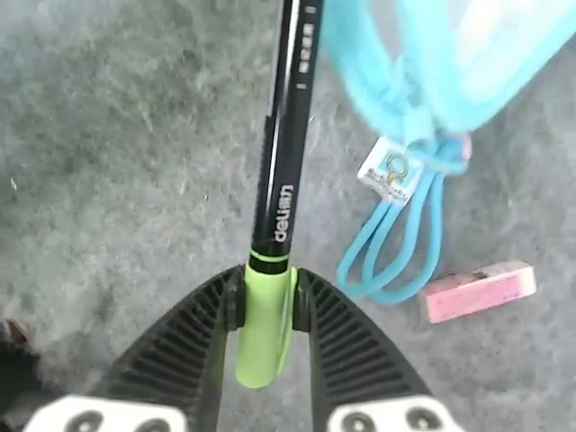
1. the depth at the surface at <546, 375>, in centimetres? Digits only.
24.3
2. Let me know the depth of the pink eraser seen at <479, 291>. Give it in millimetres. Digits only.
216
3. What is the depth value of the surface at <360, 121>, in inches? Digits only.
8.0
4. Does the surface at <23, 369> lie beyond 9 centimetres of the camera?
Yes.
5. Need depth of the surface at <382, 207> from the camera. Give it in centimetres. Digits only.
21.4
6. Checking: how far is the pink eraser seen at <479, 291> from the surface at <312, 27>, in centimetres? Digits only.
17.1
